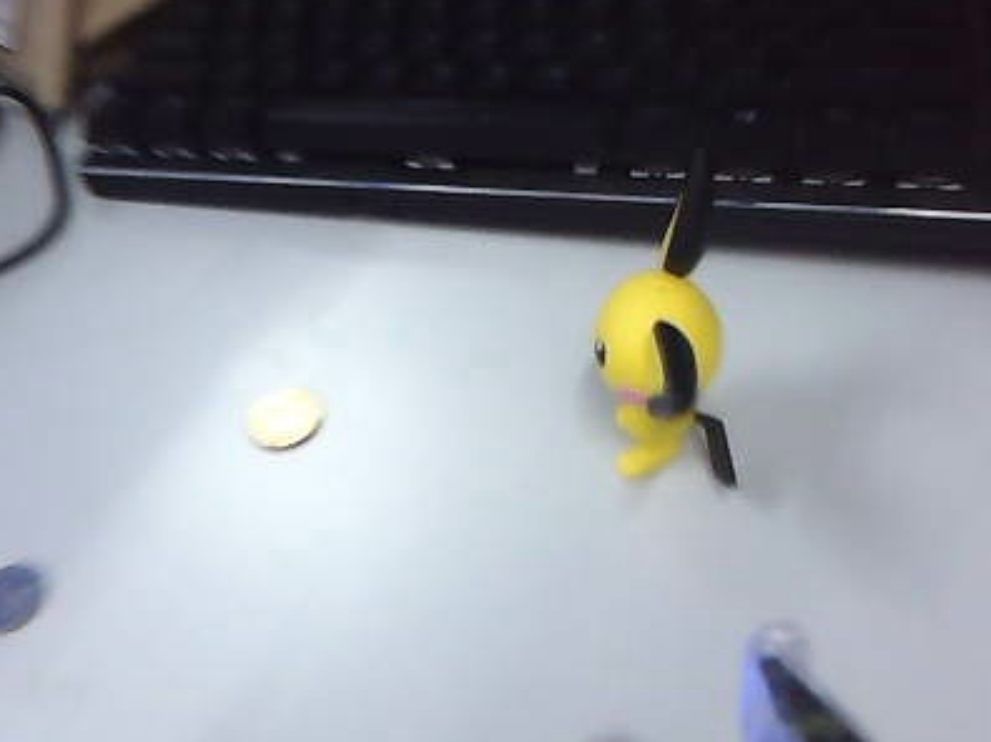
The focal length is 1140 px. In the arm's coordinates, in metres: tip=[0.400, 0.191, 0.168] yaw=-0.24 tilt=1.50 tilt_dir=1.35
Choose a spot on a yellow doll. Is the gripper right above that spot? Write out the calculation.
Yellow doll: at (663, 354)
Where the gripper would land: below the image
Offset right in the image ~ 0.047 m
Offset up in the image ~ 0.124 m
Image right, in the arm's axes = (cos(yaw), sin(yaw)) = (cos(-0.24), sin(-0.24)) = (0.971, -0.238)
Image up, in the arm's axes = (-sin(yaw), cos(yaw)) = (0.238, 0.971)
Move = offset right * image right + offset up * image up = 0.047 * (0.971, -0.238) + 0.124 * (0.238, 0.971) = (0.075, 0.109) m
Goal = tip + move = (0.400, 0.191) + (0.075, 0.109) = (0.475, 0.300) m
Distance to move = sqrt(0.075**2 + 0.109**2) = 0.132 m
Lined up (within 0.02 m)? 0.132 >= 0.02, so no
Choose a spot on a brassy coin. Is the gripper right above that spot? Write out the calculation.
Brassy coin: at (284, 419)
Where the gripper would land: below the image
Offset right in the image ~ -0.051 m
Offset up in the image ~ 0.165 m
Image right, in the arm's axes = (cos(yaw), sin(yaw)) = (cos(-0.24), sin(-0.24)) = (0.971, -0.238)
Image up, in the arm's axes = (-sin(yaw), cos(yaw)) = (0.238, 0.971)
Move = offset right * image right + offset up * image up = -0.051 * (0.971, -0.238) + 0.165 * (0.238, 0.971) = (-0.010, 0.172) m
Goal = tip + move = (0.400, 0.191) + (-0.010, 0.172) = (0.390, 0.363) m
Distance to move = sqrt((-0.010)**2 + 0.172**2) = 0.172 m
Lined up (within 0.02 m)? 0.172 >= 0.02, so no
